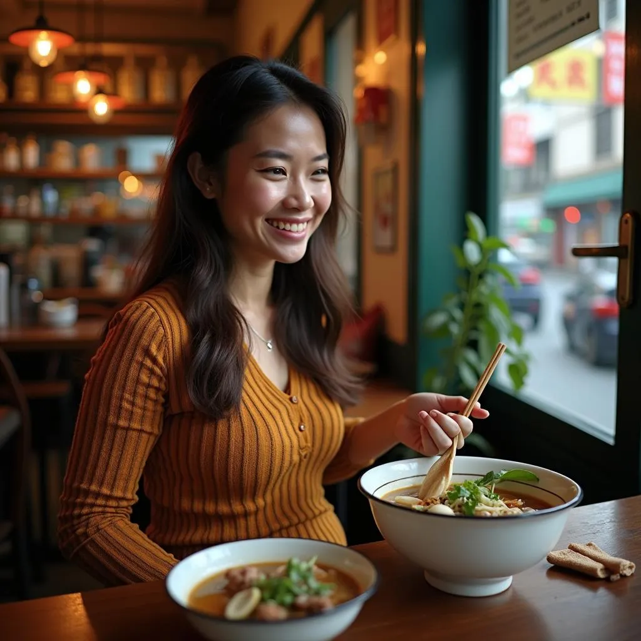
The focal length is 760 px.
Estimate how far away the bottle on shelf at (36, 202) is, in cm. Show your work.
Opposite edges: (35, 188), (35, 217)
Physical size ≈ 26.2 cm
Apparent size = 217 - 188 = 29 px
Distance from the camera = focal length × physical size / apparent size = 760 × 26.2 / 29 = 686.6 cm
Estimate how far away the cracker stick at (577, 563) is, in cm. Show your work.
Opposite edges: (547, 555), (609, 574)
Physical size ≈ 8.4 cm
Apparent size = √((609 - 547)² + (574 - 555)²) = 65 px
Distance from the camera = focal length × physical size / apparent size = 760 × 8.4 / 65 = 98.2 cm
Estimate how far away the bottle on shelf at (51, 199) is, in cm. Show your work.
Opposite edges: (50, 183), (50, 216)
Physical size ≈ 30.1 cm
Apparent size = 216 - 183 = 33 px
Distance from the camera = focal length × physical size / apparent size = 760 × 30.1 / 33 = 693.2 cm
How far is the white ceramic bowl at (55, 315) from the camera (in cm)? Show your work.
Opposite edges: (38, 313), (78, 313)
Physical size ≈ 22.6 cm
Apparent size = 78 - 38 = 40 px
Distance from the camera = focal length × physical size / apparent size = 760 × 22.6 / 40 = 429.4 cm
